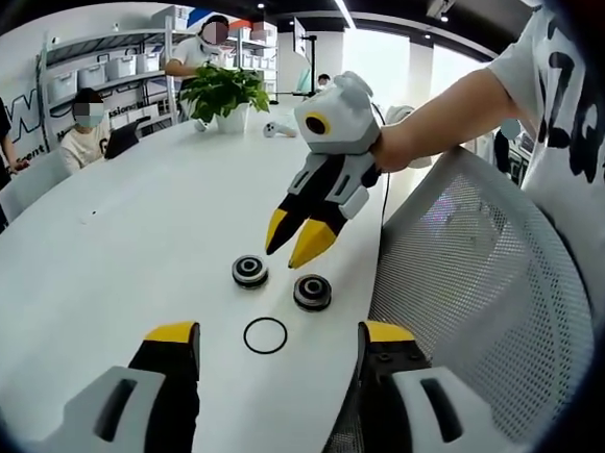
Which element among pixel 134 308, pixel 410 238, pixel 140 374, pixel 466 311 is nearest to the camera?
pixel 140 374

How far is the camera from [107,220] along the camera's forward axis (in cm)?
33.1

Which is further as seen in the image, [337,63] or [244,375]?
[337,63]

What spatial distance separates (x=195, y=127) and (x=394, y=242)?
995 mm

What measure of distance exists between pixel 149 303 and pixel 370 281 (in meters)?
0.281

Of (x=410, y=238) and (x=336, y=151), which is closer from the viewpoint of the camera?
(x=336, y=151)

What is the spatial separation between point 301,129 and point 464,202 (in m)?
0.218

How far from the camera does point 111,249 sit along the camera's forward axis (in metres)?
0.270

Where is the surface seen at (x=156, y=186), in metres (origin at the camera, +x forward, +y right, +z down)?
(0.443, -0.349, -0.096)

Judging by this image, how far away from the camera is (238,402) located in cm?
14.4

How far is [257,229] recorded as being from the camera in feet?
1.107

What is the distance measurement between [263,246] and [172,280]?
13.6 cm

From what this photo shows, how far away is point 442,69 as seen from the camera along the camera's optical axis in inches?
129.95

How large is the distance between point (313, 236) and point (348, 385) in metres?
0.148

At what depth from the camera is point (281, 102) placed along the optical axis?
1.733 meters

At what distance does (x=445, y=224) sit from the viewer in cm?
24.5

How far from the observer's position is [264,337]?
0.663ft

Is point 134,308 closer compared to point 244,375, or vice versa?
point 244,375

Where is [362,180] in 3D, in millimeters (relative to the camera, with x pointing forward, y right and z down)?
(203, 58, -44)

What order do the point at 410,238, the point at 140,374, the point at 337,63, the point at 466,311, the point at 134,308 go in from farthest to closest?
the point at 337,63
the point at 410,238
the point at 134,308
the point at 466,311
the point at 140,374

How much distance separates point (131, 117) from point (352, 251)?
260.4cm

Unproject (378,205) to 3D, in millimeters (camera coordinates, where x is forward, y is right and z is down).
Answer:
(419, 150, -41)

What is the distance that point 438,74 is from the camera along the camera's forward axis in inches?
135.46
